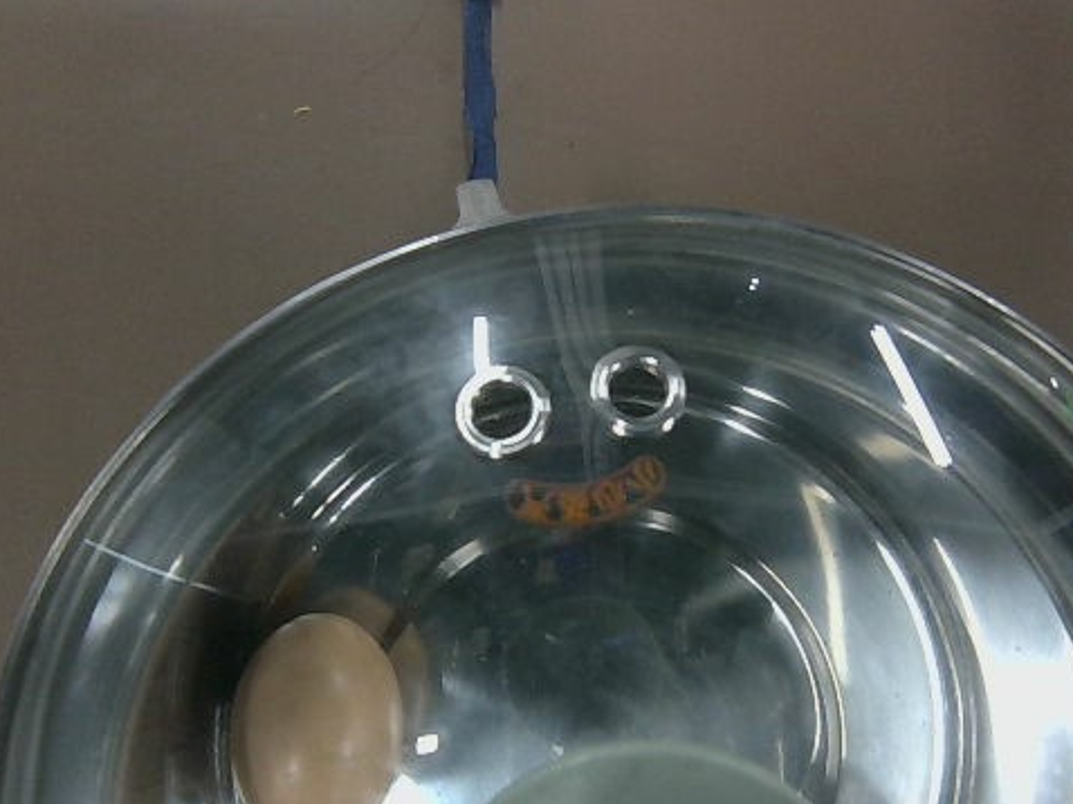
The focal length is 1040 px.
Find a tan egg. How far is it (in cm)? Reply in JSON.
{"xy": [317, 731], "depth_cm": 25.0}
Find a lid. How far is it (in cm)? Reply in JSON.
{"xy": [681, 490], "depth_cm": 26.9}
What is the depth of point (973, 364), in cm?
19.3
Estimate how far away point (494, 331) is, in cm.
20.7
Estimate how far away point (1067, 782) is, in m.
0.223
